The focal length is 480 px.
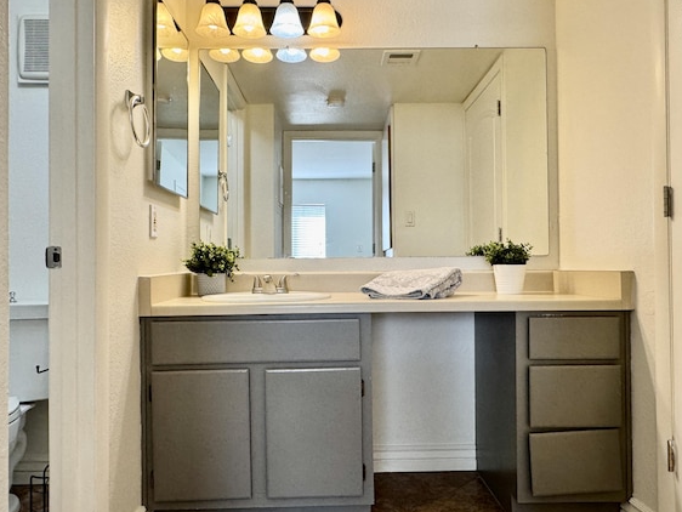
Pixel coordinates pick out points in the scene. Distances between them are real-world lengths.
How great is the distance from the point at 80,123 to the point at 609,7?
1.86 meters

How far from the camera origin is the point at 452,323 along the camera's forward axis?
7.37 feet

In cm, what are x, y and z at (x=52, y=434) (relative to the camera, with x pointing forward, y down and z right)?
(133, 50, -80)

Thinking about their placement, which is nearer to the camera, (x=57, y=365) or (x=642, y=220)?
(x=57, y=365)

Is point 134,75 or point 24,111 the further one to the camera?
point 24,111

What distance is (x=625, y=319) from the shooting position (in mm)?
1680

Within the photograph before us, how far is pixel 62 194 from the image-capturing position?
134 centimetres

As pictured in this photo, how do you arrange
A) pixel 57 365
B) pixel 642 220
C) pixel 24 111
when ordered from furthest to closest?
pixel 24 111, pixel 642 220, pixel 57 365

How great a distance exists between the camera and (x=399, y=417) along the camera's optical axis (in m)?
2.23

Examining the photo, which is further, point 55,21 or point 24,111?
point 24,111

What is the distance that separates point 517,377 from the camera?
1676 mm

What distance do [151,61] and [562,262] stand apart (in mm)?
1912

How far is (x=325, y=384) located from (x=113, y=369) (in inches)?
26.5

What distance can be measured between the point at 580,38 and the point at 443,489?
1.98 meters

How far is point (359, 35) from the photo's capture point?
2242 mm

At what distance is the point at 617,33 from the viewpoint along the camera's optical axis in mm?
1749

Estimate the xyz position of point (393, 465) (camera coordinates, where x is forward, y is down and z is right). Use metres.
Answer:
(2.21, 0.97, 0.24)

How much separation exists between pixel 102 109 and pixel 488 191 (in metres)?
1.62

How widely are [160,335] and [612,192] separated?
171 cm

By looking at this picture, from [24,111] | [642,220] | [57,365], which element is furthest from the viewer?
[24,111]

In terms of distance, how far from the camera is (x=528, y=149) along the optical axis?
2244 millimetres

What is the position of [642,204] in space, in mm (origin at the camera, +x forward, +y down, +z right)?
(1599, -171, 1002)

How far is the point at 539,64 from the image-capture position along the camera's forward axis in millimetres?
2244
